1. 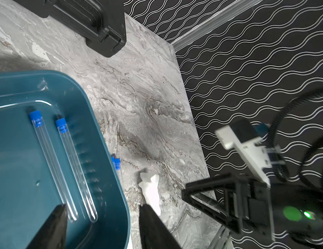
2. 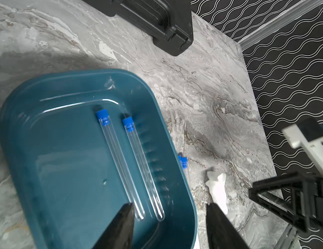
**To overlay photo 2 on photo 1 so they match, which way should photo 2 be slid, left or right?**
left

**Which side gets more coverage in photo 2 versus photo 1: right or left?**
left

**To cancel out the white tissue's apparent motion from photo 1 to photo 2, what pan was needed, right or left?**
right

